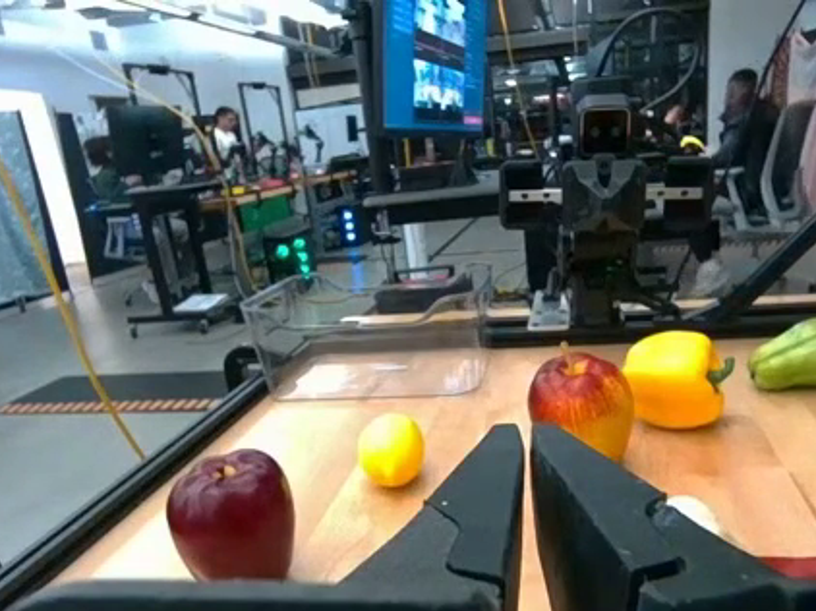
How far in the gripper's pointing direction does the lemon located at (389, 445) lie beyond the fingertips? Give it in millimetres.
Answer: ~318mm
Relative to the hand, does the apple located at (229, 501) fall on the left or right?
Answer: Left
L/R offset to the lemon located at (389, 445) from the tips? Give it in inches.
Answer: Left by 2.7in
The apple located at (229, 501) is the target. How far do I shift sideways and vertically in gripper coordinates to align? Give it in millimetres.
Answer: Left by 142mm, down by 138mm
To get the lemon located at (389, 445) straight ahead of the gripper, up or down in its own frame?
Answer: Down
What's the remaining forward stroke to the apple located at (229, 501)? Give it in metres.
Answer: ~0.198m
